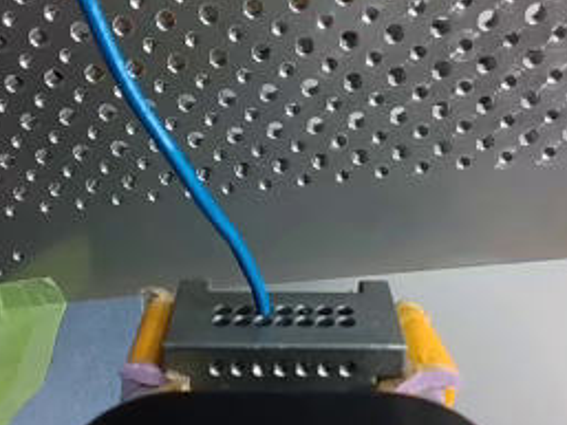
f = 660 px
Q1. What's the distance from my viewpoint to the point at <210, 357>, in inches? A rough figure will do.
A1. It's roughly 4 in from the lens.

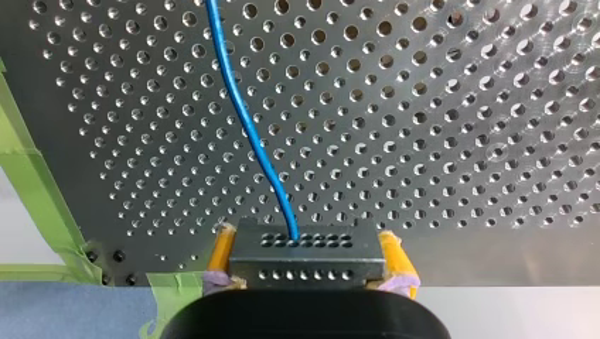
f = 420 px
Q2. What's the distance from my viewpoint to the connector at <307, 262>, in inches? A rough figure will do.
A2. It's roughly 4 in from the lens.

